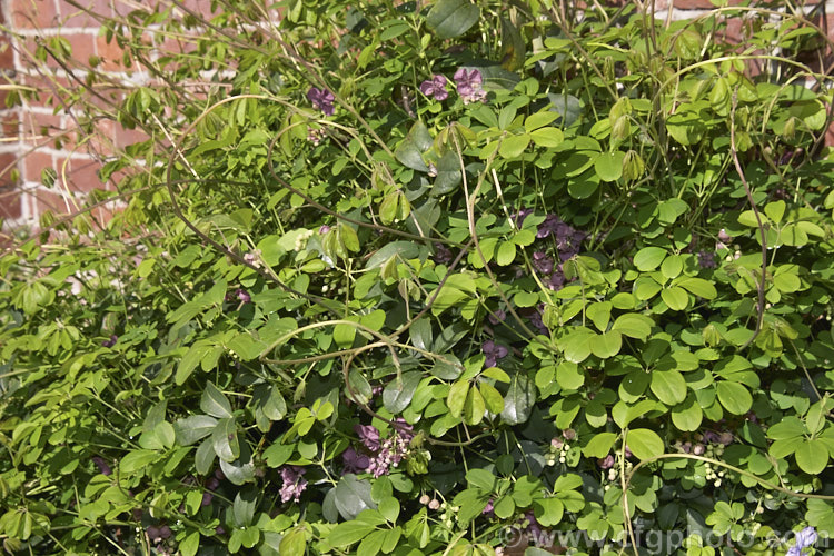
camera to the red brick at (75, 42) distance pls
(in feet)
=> Depth: 8.2ft.
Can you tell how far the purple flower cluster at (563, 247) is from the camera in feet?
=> Somewhere near 5.0ft.
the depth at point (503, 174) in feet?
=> Roughly 5.1ft from the viewpoint.
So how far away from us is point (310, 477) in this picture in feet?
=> Approximately 4.9ft.
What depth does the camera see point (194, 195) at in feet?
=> That's 6.0ft.
